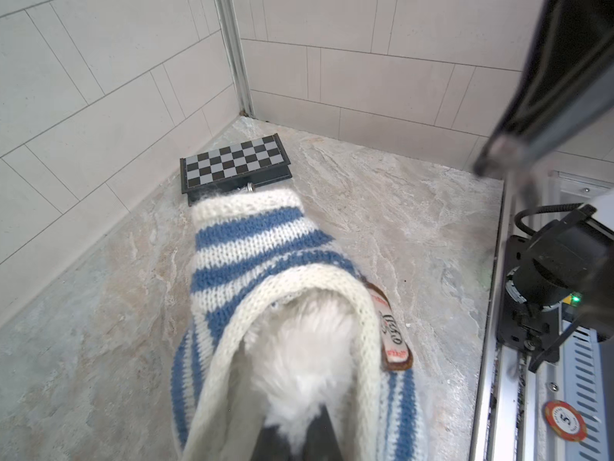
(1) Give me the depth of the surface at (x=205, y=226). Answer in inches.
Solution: 4.1 in
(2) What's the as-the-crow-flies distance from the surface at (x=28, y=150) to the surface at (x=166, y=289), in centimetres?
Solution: 31.2 cm
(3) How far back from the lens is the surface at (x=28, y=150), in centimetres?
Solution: 41.7 cm
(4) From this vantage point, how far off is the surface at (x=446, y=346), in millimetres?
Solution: 380 mm
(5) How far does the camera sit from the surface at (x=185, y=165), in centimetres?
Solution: 60.6 cm
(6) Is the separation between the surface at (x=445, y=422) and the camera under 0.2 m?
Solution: no
